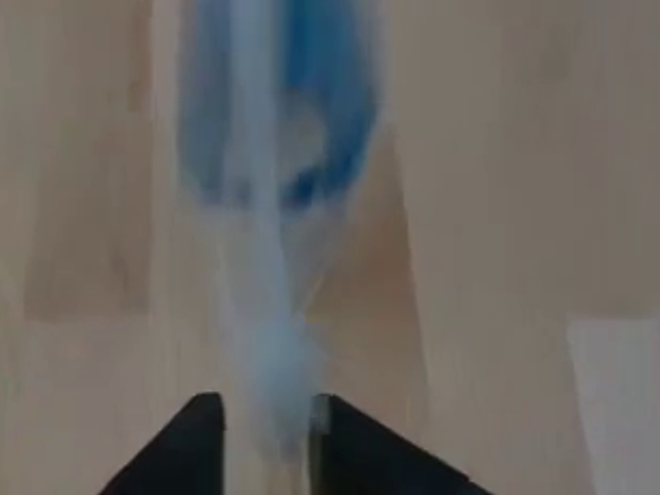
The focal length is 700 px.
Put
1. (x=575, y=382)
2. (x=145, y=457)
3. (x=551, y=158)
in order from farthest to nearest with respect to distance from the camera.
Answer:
(x=551, y=158), (x=575, y=382), (x=145, y=457)

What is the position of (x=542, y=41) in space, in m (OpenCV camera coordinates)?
(0.074, -0.073, 0.274)

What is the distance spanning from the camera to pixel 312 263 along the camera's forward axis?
23.4cm

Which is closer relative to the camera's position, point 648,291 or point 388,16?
point 648,291

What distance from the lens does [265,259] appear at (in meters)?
0.23

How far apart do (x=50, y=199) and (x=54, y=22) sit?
79 mm

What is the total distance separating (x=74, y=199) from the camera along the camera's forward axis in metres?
0.24

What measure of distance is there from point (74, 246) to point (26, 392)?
0.05 m

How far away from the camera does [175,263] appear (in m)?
0.23

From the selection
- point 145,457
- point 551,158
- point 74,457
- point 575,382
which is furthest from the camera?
point 551,158

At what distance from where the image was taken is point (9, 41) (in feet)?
0.87

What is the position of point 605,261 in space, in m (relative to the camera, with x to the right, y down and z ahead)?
(0.086, 0.005, 0.242)

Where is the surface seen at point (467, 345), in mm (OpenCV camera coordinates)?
(42, 31, 227)

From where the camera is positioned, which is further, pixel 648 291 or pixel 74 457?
pixel 648 291

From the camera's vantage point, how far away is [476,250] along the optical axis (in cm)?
24.0

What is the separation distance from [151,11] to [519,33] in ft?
0.45

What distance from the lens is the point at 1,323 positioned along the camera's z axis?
0.22m

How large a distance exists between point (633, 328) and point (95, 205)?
0.18 meters

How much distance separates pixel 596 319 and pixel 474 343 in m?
0.04

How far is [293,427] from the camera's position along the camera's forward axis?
0.696 feet

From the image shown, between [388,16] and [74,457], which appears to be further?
[388,16]

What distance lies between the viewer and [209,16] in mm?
273

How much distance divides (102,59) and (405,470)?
0.23 meters
